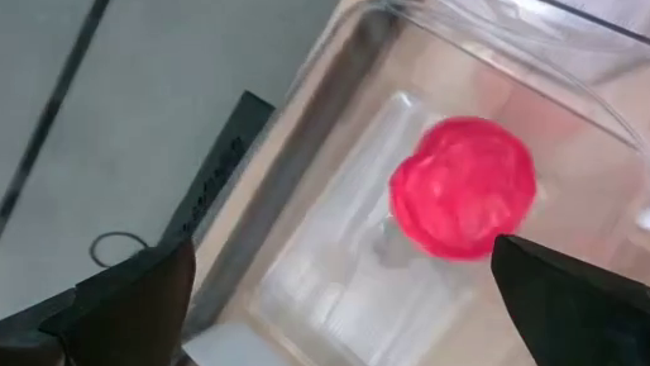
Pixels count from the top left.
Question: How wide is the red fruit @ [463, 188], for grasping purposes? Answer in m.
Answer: about 0.065 meters

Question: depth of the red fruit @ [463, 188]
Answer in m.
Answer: about 0.207 meters

